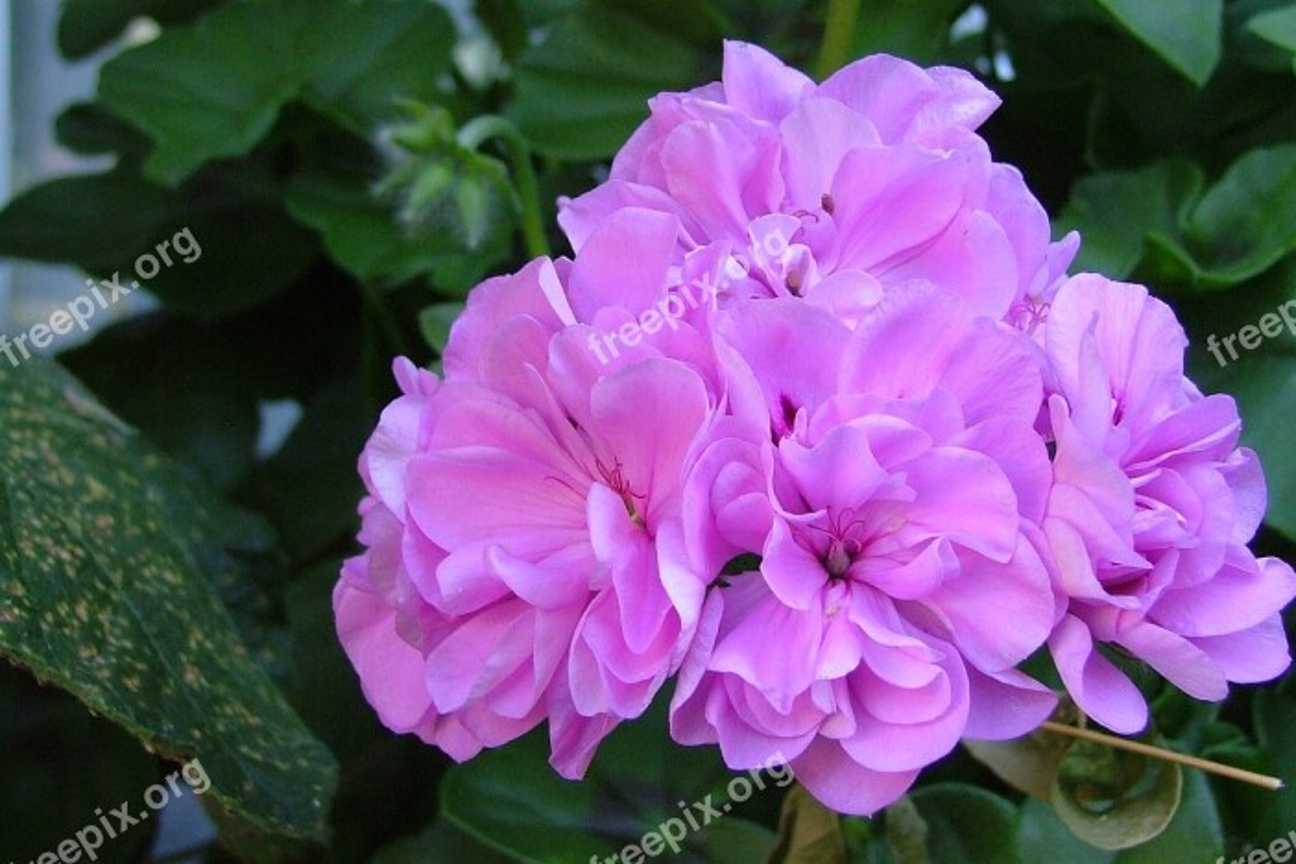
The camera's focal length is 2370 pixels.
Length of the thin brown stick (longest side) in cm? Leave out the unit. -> 2.3
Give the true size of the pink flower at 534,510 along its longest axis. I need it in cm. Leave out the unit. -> 5.0
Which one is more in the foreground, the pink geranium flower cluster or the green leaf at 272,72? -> pink geranium flower cluster
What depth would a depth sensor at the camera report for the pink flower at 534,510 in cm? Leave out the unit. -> 21.1
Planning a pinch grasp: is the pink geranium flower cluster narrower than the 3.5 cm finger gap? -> Nope.
